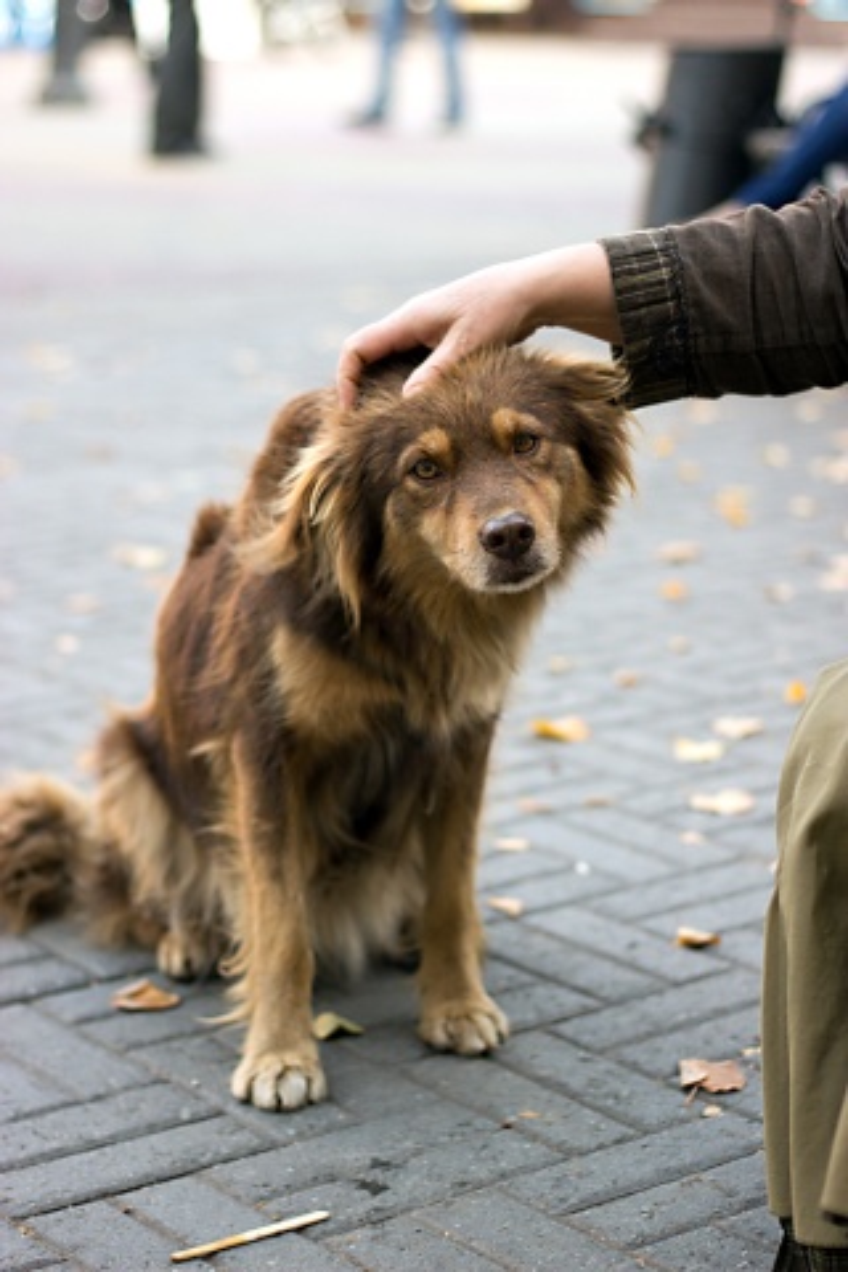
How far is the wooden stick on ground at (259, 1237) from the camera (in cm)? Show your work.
Opposite edges: (170, 1260), (330, 1214)
Physical span: about 25.5 cm
Span in pixels = sqrt((330 - 170)^2 + (1260 - 1214)^2) = 166 px
Focal length: about 2070 px
Depth = focal length * physical span / span in pixels = 2070 * 25.5 / 166 = 318.0 cm
